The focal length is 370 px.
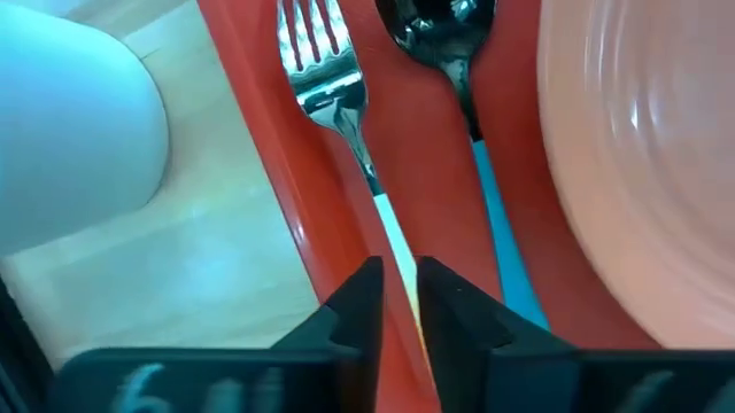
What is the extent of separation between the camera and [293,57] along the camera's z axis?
5.41 inches

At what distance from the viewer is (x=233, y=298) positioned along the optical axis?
19.1 centimetres

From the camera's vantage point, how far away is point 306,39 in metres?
0.136

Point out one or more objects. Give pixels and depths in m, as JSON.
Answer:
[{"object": "fork", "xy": [333, 99], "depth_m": 0.138}, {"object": "spoon", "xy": [459, 69], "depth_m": 0.143}]

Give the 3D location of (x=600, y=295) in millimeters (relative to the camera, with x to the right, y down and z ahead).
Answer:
(98, 36, 157)

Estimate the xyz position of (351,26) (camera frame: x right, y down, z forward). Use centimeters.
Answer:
(-0.7, -7.4, 15.0)

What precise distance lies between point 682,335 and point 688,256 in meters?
0.030

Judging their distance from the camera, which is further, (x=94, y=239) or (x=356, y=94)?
(x=94, y=239)

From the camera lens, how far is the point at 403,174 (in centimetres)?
16.0

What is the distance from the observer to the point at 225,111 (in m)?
0.170

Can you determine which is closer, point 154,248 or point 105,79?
point 105,79

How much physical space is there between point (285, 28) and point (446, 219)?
9.9cm

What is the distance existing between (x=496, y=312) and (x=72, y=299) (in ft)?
0.793

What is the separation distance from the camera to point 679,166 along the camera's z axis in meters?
0.136

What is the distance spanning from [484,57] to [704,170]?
0.298ft

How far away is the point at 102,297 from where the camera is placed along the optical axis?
206 mm

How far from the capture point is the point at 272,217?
0.176m
